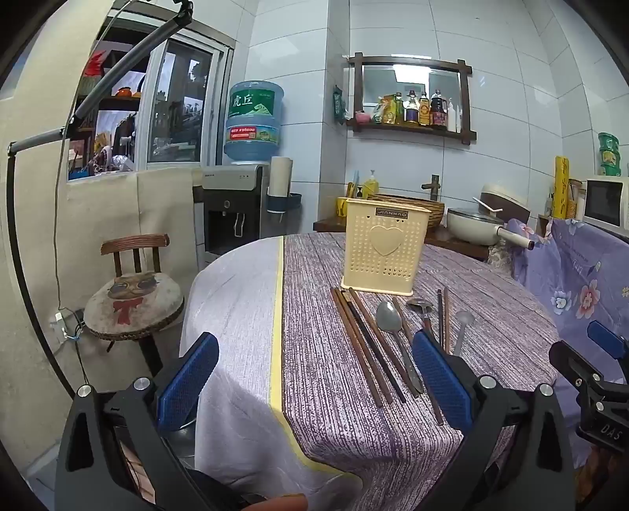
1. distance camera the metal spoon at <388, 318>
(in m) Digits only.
0.309
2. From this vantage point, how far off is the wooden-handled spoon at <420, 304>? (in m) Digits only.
0.350
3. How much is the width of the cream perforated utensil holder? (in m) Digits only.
0.130
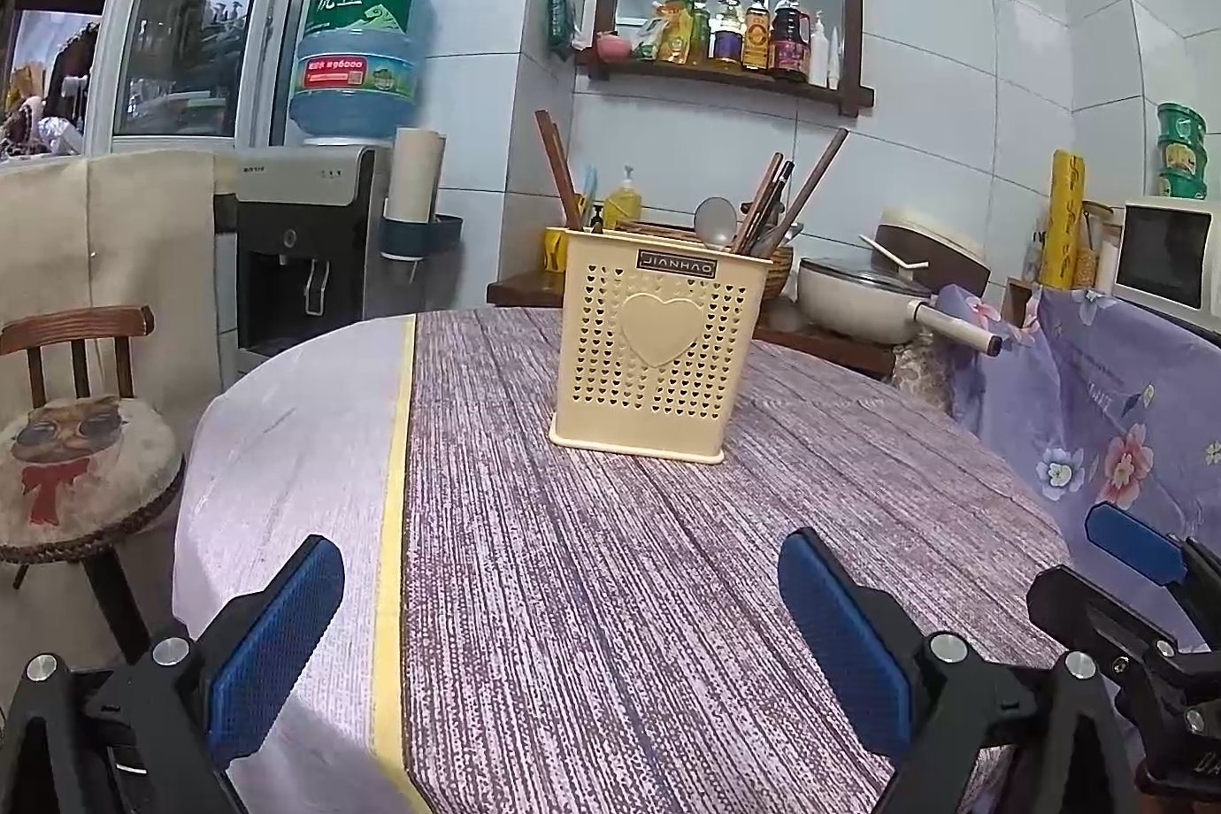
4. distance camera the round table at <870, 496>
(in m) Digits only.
0.359
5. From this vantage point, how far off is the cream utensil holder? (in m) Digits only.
0.370
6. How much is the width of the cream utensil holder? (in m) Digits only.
0.130
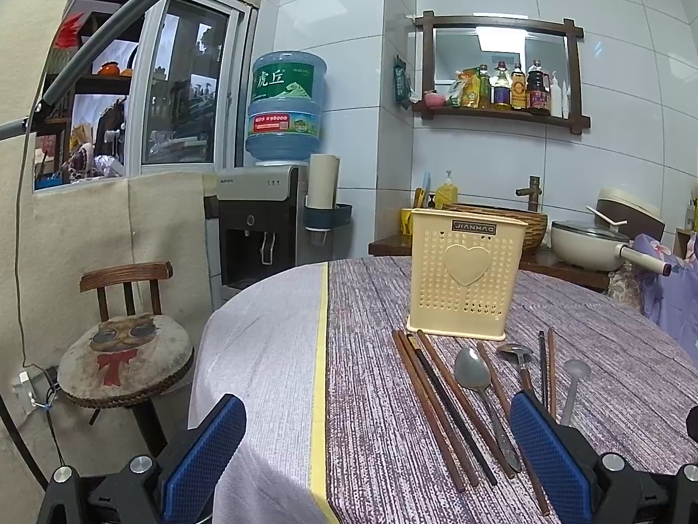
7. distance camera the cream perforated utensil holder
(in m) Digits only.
0.390
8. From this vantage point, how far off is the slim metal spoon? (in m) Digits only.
0.322
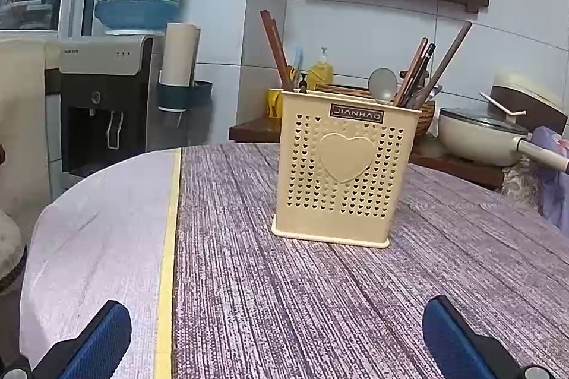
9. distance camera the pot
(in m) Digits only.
0.844
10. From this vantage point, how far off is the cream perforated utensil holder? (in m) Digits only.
0.367
